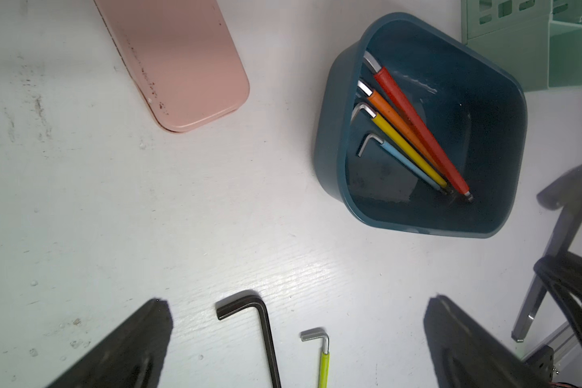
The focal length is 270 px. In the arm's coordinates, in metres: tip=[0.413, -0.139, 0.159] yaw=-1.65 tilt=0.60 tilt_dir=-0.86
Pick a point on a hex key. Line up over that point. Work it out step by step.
Hex key: at (249, 301)
Where the gripper would land: (223, 211)
Offset right in the picture ≈ 0.021 m
Offset up in the picture ≈ -0.078 m
Picture right, in the arm's axes = (cos(yaw), sin(yaw)) = (cos(-1.65), sin(-1.65)) = (-0.079, -0.997)
Picture up, in the arm's axes = (-sin(yaw), cos(yaw)) = (0.997, -0.079)
Move = offset right × picture right + offset up × picture up = 0.021 × (-0.079, -0.997) + (-0.078) × (0.997, -0.079) = (-0.079, -0.015) m
Target = tip + move = (0.413, -0.139) + (-0.079, -0.015) = (0.334, -0.154) m
Length of the move = √((-0.079)² + (-0.015)²) = 0.080 m
Lined up before moving (within 0.02 m)? 0.080 ≥ 0.02, so no
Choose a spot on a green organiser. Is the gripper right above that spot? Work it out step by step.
Green organiser: at (530, 36)
Where the gripper would land: (223, 211)
Offset right in the picture ≈ 0.313 m
Offset up in the picture ≈ 0.157 m
Picture right, in the arm's axes = (cos(yaw), sin(yaw)) = (cos(-1.65), sin(-1.65)) = (-0.079, -0.997)
Picture up, in the arm's axes = (-sin(yaw), cos(yaw)) = (0.997, -0.079)
Move = offset right × picture right + offset up × picture up = 0.313 × (-0.079, -0.997) + 0.157 × (0.997, -0.079) = (0.132, -0.324) m
Target = tip + move = (0.413, -0.139) + (0.132, -0.324) = (0.545, -0.463) m
Length of the move = √(0.132² + (-0.324)²) = 0.350 m
Lined up (within 0.02 m)? 0.350 ≥ 0.02, so no
